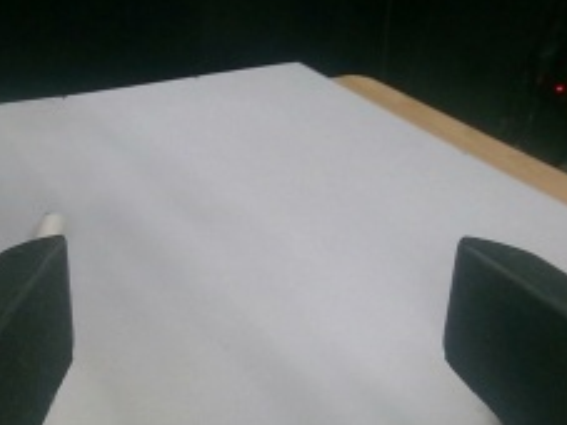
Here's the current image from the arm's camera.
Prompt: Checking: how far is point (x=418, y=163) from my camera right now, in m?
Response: 0.422 m

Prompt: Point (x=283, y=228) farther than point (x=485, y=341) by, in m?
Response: 0.225 m

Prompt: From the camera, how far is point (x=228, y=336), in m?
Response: 0.236 m

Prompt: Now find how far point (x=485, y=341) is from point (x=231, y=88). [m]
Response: 0.413 m

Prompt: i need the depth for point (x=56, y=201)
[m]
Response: 0.289 m

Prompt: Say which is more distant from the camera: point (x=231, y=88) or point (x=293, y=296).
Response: Point (x=231, y=88)

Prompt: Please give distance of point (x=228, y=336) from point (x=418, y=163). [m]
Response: 0.240 m

